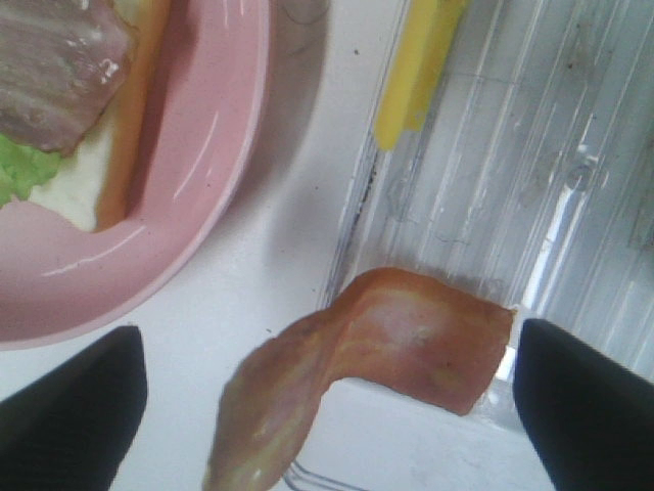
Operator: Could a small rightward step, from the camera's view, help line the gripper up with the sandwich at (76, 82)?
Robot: No
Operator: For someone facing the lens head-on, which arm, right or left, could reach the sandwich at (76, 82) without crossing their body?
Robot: Right
